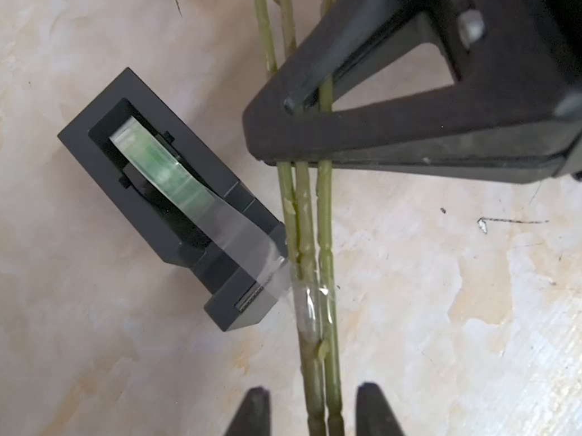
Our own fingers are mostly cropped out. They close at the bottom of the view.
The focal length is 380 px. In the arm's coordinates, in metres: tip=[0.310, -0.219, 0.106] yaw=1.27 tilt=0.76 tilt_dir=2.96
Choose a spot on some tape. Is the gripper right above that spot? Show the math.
Tape: at (161, 169)
Spot straight below the gripper: (307, 411)
Offset right in the image ~ -0.063 m
Offset up in the image ~ 0.075 m
Image right, in the arm's axes = (cos(yaw), sin(yaw)) = (cos(1.27), sin(1.27)) = (0.296, 0.955)
Image up, in the arm's axes = (-sin(yaw), cos(yaw)) = (-0.955, 0.296)
Move = offset right * image right + offset up * image up = -0.063 * (0.296, 0.955) + 0.075 * (-0.955, 0.296) = (-0.090, -0.038) m
Target = tip + move = (0.310, -0.219) + (-0.090, -0.038) = (0.220, -0.257) m
Distance to move = sqrt((-0.090)**2 + (-0.038)**2) = 0.098 m
Lined up (within 0.02 m)? 0.098 >= 0.02, so no
